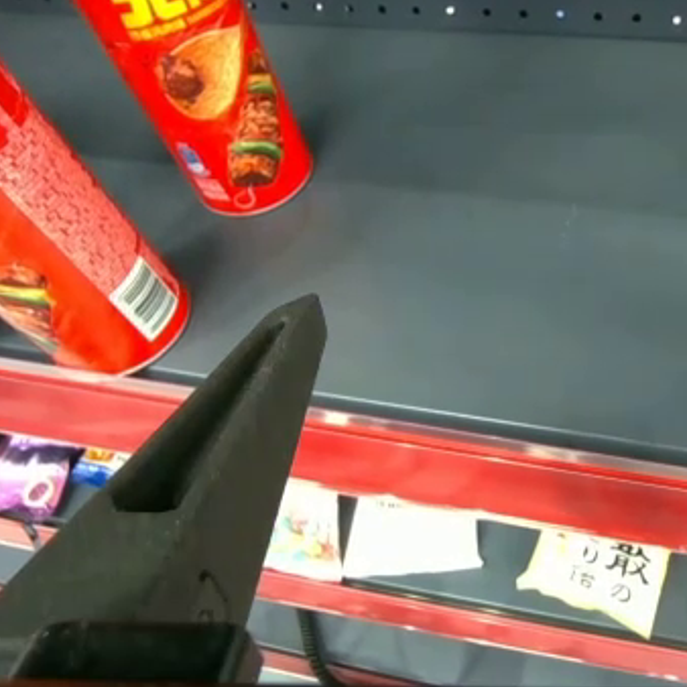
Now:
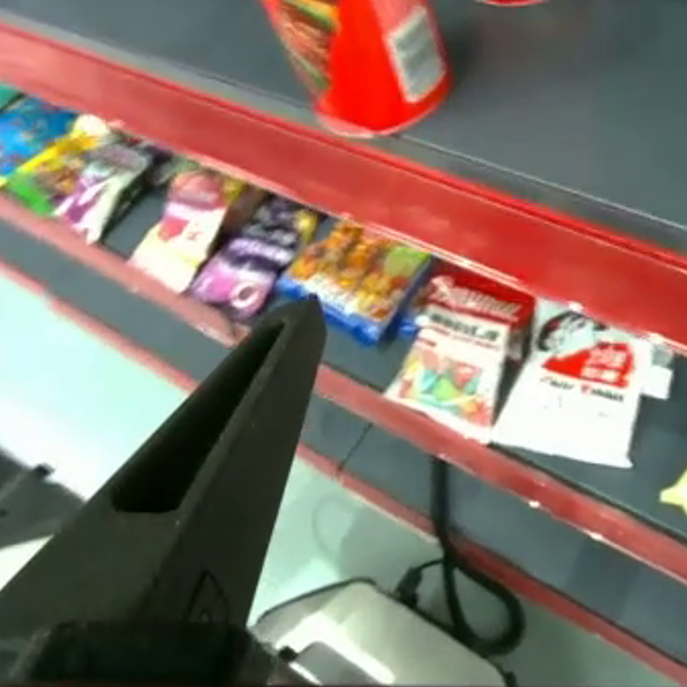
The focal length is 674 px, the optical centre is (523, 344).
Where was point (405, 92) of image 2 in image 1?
[142, 333]
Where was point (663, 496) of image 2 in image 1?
[519, 585]
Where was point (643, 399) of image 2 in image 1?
hidden
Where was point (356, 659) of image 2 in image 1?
out of view
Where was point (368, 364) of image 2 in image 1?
hidden
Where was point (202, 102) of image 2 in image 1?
out of view
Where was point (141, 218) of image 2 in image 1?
out of view
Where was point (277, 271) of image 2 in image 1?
[71, 458]
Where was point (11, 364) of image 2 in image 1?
out of view
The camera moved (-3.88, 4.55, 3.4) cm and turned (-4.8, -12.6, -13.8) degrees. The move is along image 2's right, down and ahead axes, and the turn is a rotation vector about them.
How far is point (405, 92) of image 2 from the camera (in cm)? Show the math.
In image 1: (142, 333)
Lens distortion: small
Corrected for the turn = (142, 333) rotated by (4.8, 12.6, 13.8) degrees = (333, 213)
Shift in y = 213 - 92 = 121 px
Pixels from centre = 213 - 344 = -131 px
Depth = (focal length × move down - pixels from centre × move ahead) / shift = (674 × 4.55 - (-131) × 3.4) / 121 = (3066.7 - (-445.4)) / 121 = 3512.1 / 121 = 29.0 cm
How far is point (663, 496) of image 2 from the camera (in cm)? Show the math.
In image 1: (519, 585)
Lens distortion: small
Corrected for the turn = (519, 585) rotated by (4.8, 12.6, 13.8) degrees = (615, 536)
Shift in x = 615 - 663 = -48 px
Pixels from centre = 615 - 523 = 92 px
Depth = (focal length × move right - pixels from centre × move ahead) / shift = (674 × (-3.88) - 92 × 3.4) / (-48) = (-2615.12 - 312.8) / (-48) = -2927.92 / (-48) = 61.0 cm
